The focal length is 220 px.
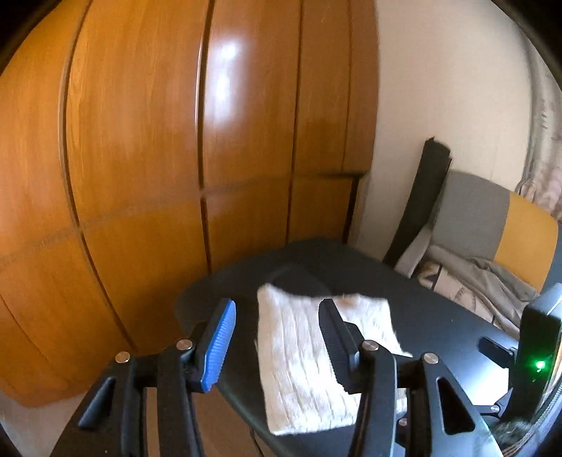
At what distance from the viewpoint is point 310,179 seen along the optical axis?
0.929 meters

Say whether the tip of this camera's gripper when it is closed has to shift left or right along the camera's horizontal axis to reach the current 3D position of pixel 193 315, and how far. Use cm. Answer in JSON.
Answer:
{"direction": "left", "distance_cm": 19.3}

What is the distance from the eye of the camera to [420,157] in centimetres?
105.0

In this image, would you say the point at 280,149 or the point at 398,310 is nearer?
the point at 398,310

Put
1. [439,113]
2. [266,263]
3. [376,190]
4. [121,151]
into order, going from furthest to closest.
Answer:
1. [376,190]
2. [439,113]
3. [266,263]
4. [121,151]

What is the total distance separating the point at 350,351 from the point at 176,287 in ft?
2.496

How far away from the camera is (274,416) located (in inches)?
8.51

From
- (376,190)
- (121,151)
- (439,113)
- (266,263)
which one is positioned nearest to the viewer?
(121,151)

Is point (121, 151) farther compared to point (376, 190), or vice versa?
point (376, 190)

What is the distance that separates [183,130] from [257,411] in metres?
0.689

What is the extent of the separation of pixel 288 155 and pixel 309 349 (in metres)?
0.715

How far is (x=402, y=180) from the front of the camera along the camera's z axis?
1.185 metres

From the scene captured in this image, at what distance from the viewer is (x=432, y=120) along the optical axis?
89.7 centimetres

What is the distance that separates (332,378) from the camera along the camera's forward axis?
0.257 meters

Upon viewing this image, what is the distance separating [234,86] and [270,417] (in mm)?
804

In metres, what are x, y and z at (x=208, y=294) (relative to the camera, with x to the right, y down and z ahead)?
(-0.173, 0.128, 0.516)

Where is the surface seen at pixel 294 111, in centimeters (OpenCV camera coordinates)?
(6.6, -51.3, 72.4)

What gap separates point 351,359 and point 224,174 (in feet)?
2.243

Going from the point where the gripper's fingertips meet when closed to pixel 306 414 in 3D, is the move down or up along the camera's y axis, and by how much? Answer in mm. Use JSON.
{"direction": "down", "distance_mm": 186}

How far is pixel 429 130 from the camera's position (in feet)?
3.089

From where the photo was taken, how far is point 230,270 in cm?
61.1

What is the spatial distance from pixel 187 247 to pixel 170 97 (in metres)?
0.484

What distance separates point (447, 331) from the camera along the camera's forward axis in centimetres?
38.5

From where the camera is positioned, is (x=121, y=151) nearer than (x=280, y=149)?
Yes

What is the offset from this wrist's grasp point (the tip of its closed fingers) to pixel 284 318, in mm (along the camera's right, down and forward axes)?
(13, 96, 232)

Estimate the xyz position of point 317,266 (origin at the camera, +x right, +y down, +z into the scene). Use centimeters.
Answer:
(12.1, 6.7, 63.8)

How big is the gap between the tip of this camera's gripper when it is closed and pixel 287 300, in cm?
29.0
